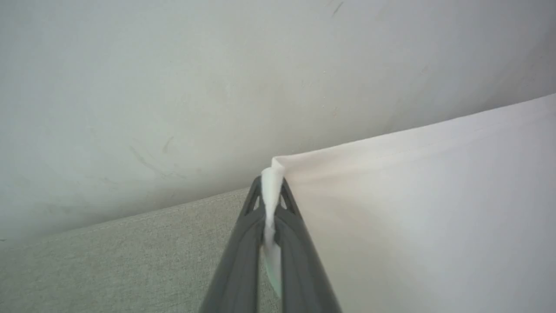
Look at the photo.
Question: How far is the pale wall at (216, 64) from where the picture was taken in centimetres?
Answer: 20.4 cm

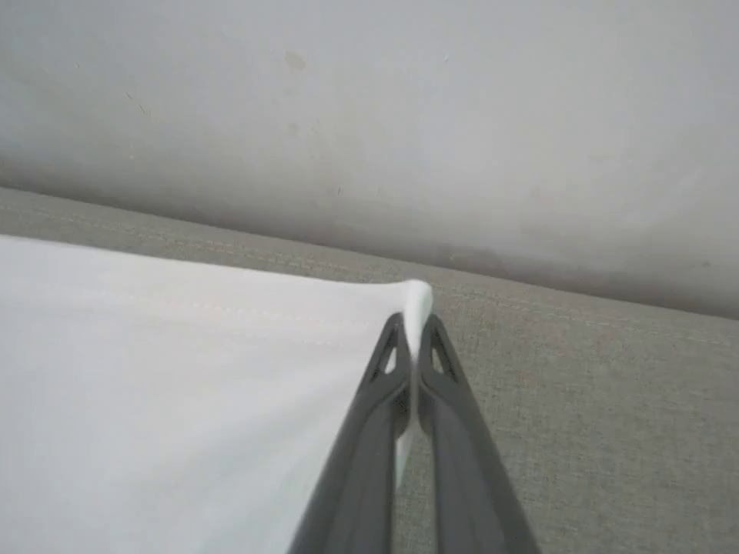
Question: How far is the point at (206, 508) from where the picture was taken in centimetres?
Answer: 16.7 cm

